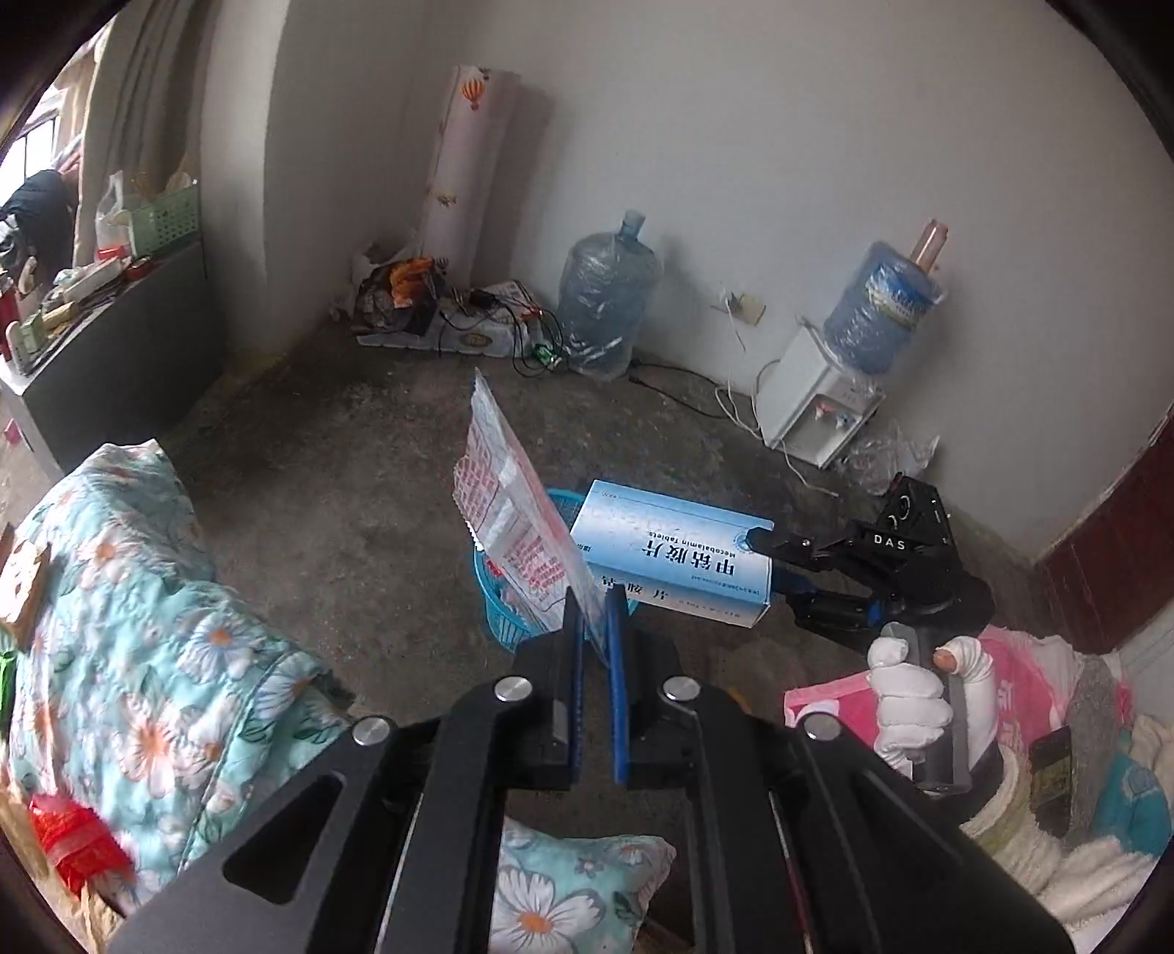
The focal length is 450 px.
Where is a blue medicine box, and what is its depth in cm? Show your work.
Position in the image: (676, 550)
Edges: (661, 605), (686, 499)
Span in the image = sqrt((686 - 661)^2 + (605 - 499)^2) = 109 px
Actual span ≈ 7.7 cm
Depth = focal length * actual span / span in the image = 450 * 7.7 / 109 = 31.8 cm
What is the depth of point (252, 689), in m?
0.20
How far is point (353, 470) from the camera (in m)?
0.88
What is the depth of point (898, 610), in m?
0.25
